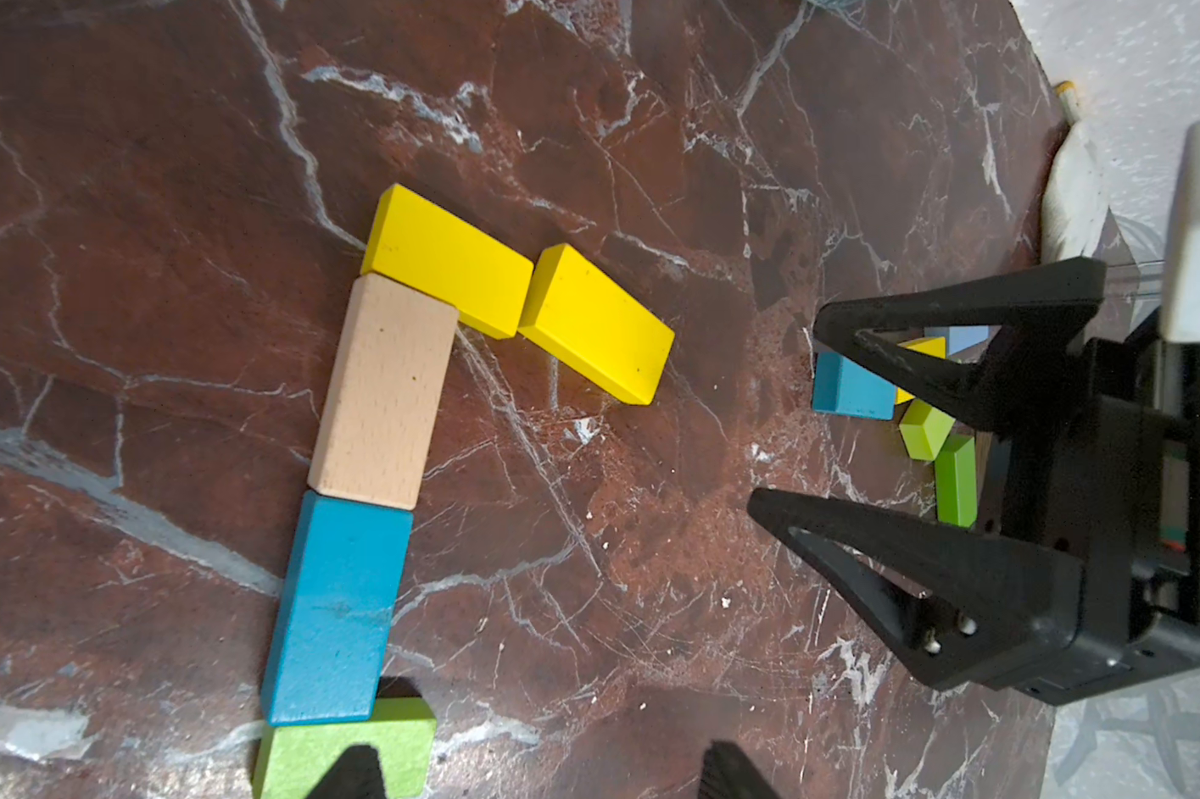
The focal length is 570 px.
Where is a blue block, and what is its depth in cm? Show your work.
Location: (350, 546)
Opposite edges: (279, 605), (388, 628)
Size in the image = sqrt((388 - 279)^2 + (628 - 605)^2) = 111 px
Actual size ≈ 3.1 cm
Distance = focal length * actual size / size in the image = 570 * 3.1 / 111 = 15.9 cm
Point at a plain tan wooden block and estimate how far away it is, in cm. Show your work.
Location: (378, 416)
Opposite edges: (359, 501), (407, 288)
Size in the image = sqrt((407 - 359)^2 + (501 - 288)^2) = 218 px
Actual size ≈ 5.9 cm
Distance = focal length * actual size / size in the image = 570 * 5.9 / 218 = 15.4 cm
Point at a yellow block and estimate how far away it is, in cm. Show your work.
Location: (429, 250)
Opposite edges: (372, 225), (524, 299)
Size in the image = sqrt((524 - 372)^2 + (299 - 225)^2) = 169 px
Actual size ≈ 5.1 cm
Distance = focal length * actual size / size in the image = 570 * 5.1 / 169 = 17.2 cm
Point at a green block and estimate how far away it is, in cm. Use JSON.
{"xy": [299, 751], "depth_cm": 16.1}
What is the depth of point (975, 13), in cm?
37.1
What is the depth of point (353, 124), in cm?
16.6
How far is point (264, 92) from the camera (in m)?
0.15
